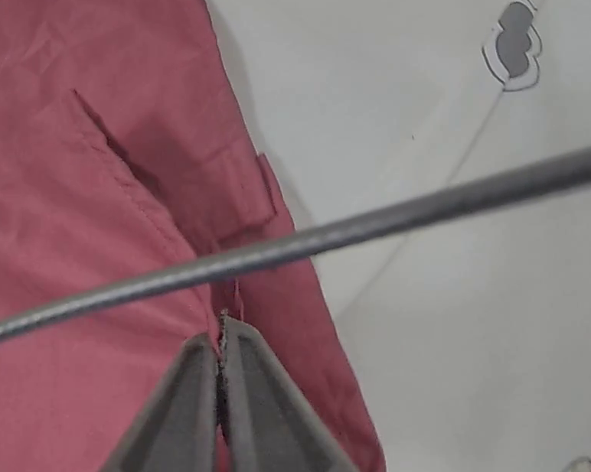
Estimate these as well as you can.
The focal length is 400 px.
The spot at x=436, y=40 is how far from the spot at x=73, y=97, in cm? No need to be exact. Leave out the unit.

15

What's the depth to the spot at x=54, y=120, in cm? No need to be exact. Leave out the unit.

14

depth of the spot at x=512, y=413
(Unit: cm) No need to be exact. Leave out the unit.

12

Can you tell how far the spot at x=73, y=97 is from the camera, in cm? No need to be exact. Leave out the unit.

14

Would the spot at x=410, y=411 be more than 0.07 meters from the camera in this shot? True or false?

True

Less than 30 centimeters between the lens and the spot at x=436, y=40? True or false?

True

